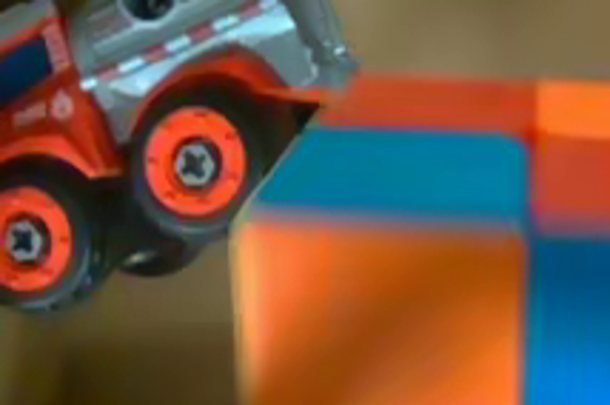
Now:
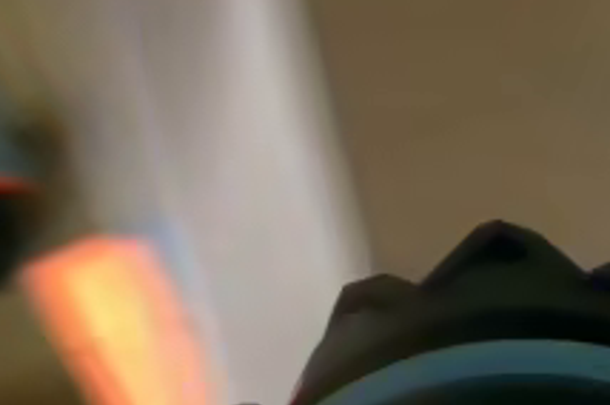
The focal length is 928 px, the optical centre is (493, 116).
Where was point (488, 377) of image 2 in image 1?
moved
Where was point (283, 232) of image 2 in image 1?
hidden
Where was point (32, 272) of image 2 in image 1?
hidden
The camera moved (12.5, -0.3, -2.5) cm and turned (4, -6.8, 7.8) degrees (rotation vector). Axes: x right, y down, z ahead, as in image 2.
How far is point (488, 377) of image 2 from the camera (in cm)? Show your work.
Match in image 1: it moved, so can't triangulate
Estimated depth ≈ 7.2 cm
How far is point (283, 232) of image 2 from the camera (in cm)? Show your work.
Match in image 1: hidden, so can't triangulate
Estimated depth ≈ 26.9 cm
